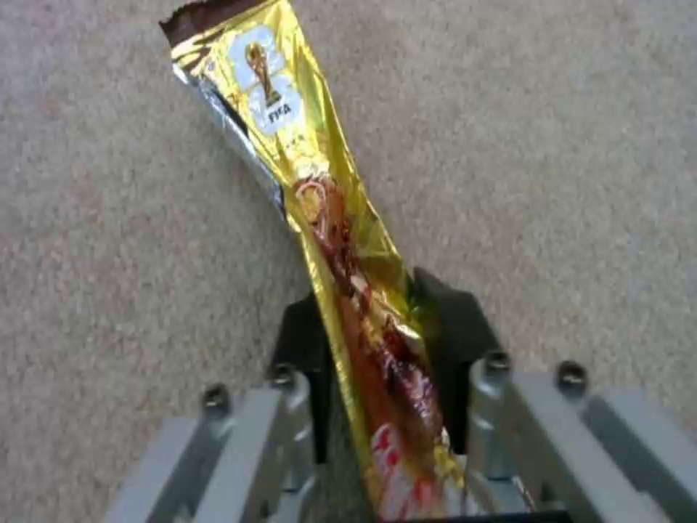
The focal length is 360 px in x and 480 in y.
Depth reading at the gold wrapper seen at (x=319, y=211), in cm? Answer: Looks like 12.5 cm.
Assess if pixel (x=372, y=344) is at a larger distance from the camera than pixel (x=573, y=422). Answer: yes
what's the real distance the gold wrapper seen at (x=319, y=211) to pixel (x=536, y=349)
[cm] Answer: Close to 9.1 cm.
Camera distance of pixel (x=115, y=351), in cm? Answer: 11.9 cm, roughly.
Work out how far pixel (x=398, y=214) is from the camera's viewpoint. [cm] Answer: The camera is 15.3 cm from pixel (x=398, y=214).
